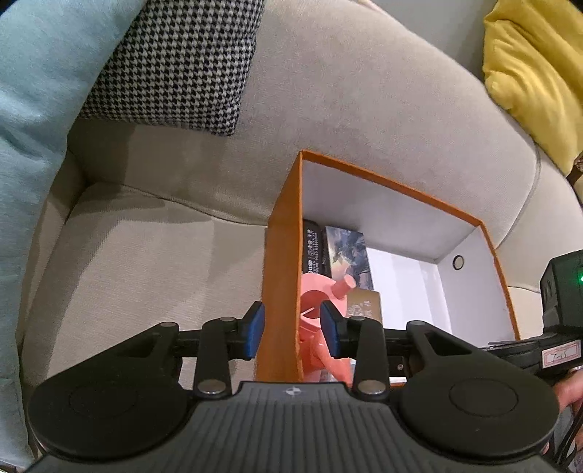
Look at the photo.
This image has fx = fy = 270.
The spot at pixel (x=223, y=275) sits 26.5 centimetres from the camera.
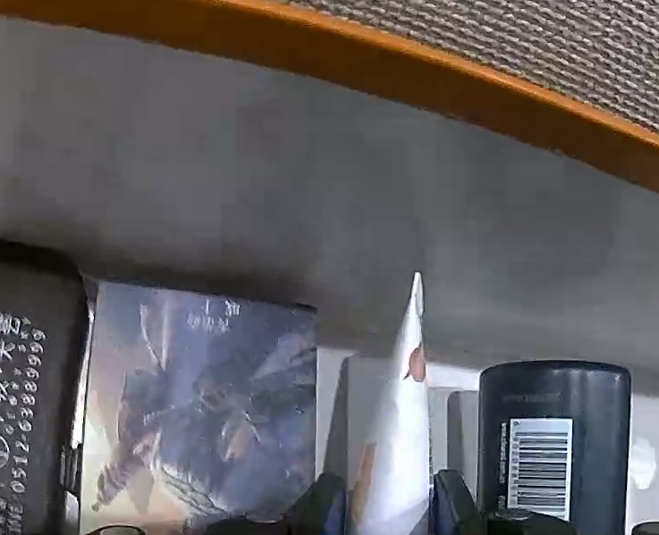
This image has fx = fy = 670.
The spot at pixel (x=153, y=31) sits 9.3 centimetres from the camera.
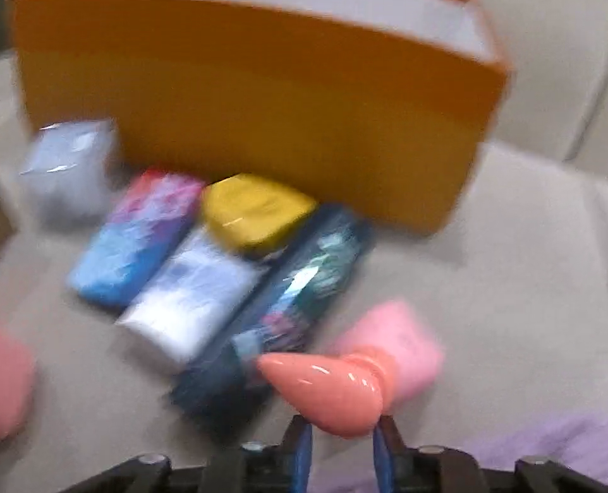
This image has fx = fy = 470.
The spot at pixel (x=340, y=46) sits 19.8 centimetres from the camera.
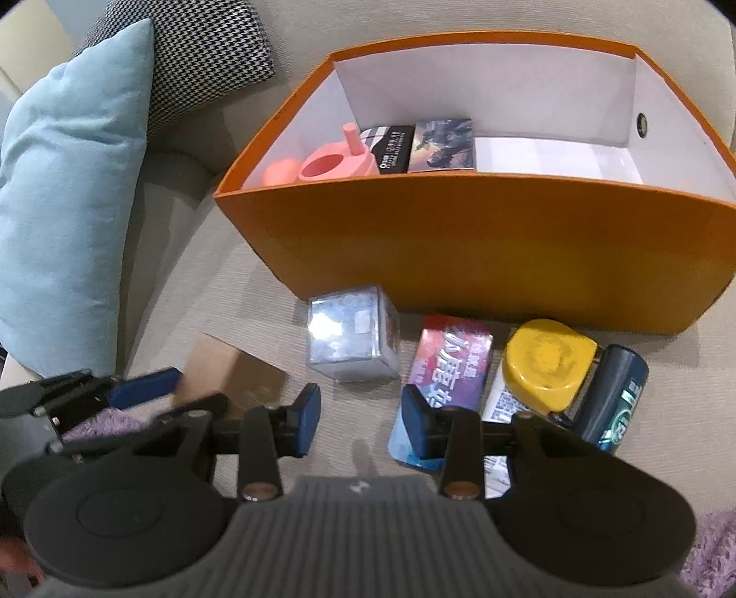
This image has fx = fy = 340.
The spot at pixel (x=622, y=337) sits 18.0 centimetres from the camera.
